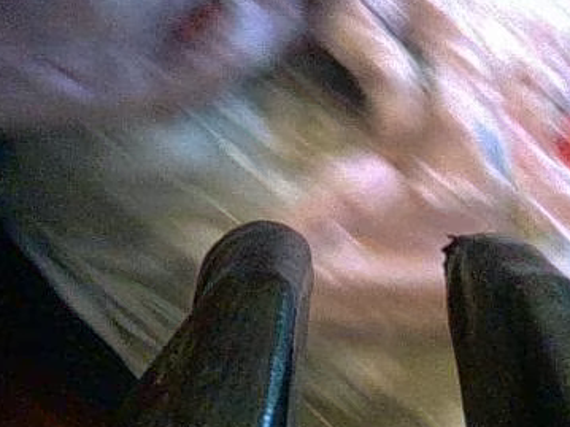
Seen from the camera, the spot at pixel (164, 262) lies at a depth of fifty-three centimetres.
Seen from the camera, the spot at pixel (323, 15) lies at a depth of sixty-one centimetres.
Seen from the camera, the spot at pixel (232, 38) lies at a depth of fifty-three centimetres.
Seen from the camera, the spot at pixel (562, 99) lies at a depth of seventy-one centimetres.
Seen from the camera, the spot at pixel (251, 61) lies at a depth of fifty-five centimetres.
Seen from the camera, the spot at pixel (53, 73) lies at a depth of fifty-two centimetres.
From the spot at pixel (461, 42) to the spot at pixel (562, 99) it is sixteen centimetres.
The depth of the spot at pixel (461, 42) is sixty-three centimetres.
